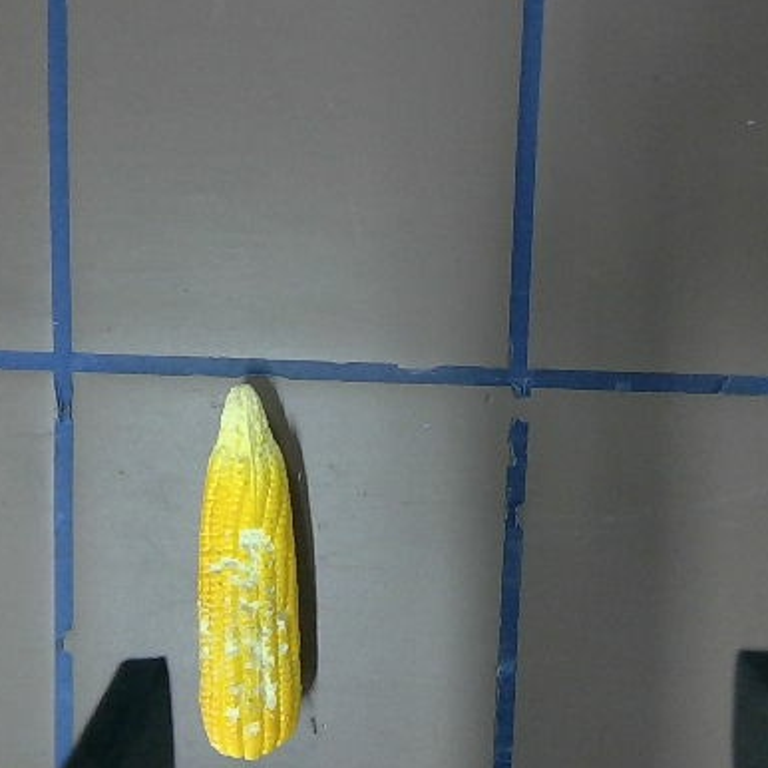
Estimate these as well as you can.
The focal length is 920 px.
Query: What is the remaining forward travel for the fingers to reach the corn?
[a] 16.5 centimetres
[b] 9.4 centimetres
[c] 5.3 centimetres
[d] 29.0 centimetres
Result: d
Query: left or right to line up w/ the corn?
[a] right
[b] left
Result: b
